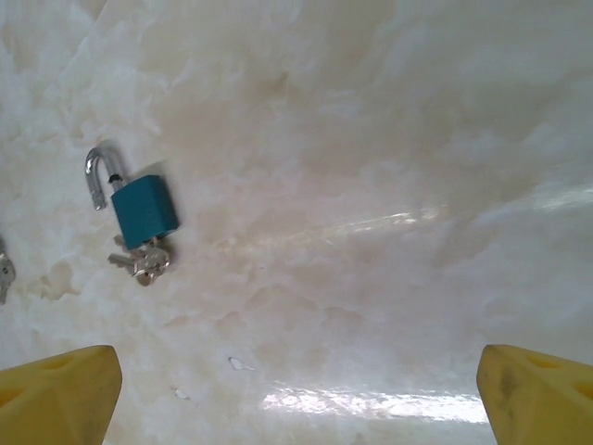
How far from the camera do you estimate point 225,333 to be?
209mm

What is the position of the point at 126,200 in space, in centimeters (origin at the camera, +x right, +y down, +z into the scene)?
(-10.1, -1.5, 21.5)

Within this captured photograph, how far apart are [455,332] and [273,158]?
11.8 cm

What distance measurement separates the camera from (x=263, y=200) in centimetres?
19.1

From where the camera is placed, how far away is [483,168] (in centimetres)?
14.8

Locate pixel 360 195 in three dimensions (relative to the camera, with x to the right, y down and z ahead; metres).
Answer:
(0.030, -0.015, 0.170)

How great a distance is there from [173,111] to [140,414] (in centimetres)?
20.0

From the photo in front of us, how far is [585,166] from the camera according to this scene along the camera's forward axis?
0.440ft

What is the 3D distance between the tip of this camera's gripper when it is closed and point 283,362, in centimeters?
10.8

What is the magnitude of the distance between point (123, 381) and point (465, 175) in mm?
249

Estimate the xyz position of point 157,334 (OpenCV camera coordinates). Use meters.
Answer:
(-0.088, 0.069, 0.231)

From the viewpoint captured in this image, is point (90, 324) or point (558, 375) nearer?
point (558, 375)

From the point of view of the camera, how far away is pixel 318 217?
18.0cm

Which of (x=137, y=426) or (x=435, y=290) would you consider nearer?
(x=435, y=290)

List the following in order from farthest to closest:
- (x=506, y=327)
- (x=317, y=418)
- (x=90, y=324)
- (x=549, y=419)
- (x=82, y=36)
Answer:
(x=90, y=324)
(x=82, y=36)
(x=317, y=418)
(x=506, y=327)
(x=549, y=419)

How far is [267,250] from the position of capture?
0.634 ft

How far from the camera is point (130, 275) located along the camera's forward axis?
0.779 ft

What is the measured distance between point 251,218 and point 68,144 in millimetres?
156

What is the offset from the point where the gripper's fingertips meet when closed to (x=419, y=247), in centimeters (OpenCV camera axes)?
(5.4, -2.6, 6.8)

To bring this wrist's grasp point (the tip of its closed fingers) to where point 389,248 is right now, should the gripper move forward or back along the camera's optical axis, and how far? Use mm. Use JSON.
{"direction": "forward", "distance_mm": 73}

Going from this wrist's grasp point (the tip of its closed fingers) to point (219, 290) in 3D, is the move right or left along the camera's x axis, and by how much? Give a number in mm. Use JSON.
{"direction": "left", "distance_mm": 45}

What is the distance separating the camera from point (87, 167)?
0.244m

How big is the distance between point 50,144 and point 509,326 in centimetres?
30.4

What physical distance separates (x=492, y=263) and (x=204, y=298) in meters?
0.152

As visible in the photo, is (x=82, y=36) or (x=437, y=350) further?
(x=82, y=36)

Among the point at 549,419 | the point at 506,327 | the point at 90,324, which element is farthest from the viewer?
the point at 90,324

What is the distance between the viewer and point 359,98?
0.167 m
